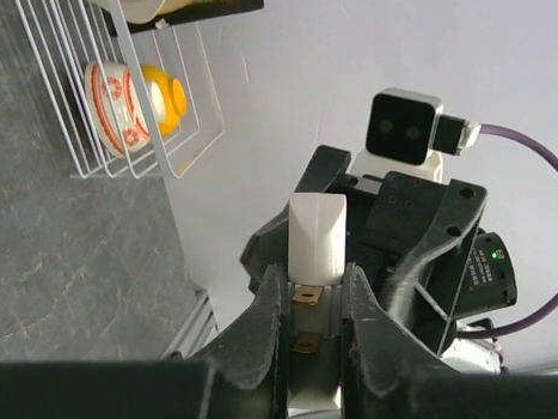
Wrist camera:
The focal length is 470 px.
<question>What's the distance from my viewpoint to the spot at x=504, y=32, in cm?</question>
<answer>About 73.9 centimetres</answer>
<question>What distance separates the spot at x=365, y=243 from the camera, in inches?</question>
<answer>About 10.3 inches</answer>
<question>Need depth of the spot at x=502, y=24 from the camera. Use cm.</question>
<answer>About 73.7 centimetres</answer>
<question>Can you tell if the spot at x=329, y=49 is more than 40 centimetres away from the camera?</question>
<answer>Yes</answer>
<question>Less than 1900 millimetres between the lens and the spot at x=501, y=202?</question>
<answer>Yes</answer>
